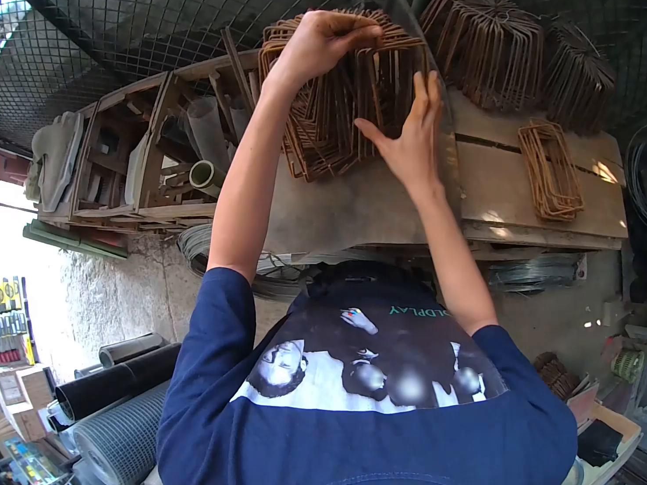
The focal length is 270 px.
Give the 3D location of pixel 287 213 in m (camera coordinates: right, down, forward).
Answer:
(-0.064, -0.051, 0.471)

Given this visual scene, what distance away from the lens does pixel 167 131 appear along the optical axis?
783mm

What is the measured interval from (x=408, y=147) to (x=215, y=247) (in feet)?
0.889

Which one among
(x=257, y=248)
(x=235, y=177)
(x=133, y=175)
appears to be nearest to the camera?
(x=235, y=177)

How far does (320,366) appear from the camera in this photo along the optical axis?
23.6 centimetres

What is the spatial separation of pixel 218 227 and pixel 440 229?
286 millimetres

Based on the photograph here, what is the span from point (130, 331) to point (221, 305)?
2074 mm

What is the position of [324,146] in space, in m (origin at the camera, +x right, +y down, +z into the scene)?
(0.000, -0.168, 0.451)

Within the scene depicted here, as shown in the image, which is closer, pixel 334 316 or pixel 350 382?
pixel 350 382

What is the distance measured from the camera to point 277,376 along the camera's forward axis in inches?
8.84

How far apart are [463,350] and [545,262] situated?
0.744m

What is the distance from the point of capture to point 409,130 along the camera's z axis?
315 millimetres

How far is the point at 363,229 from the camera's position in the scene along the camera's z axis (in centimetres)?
44.9

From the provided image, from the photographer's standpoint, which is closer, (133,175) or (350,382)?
(350,382)

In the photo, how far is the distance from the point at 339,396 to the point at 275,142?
0.262m

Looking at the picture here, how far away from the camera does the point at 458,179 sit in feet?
1.470

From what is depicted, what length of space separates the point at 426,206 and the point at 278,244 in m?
0.264

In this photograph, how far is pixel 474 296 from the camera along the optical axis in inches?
13.39

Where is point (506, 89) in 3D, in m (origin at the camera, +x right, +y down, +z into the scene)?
(0.372, -0.315, 0.391)

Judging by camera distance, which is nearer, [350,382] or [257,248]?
[350,382]

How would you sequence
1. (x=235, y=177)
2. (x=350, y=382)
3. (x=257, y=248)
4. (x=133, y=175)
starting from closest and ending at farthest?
(x=350, y=382)
(x=235, y=177)
(x=257, y=248)
(x=133, y=175)

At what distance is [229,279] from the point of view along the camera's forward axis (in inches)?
11.17

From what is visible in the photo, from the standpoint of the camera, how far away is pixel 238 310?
265 millimetres
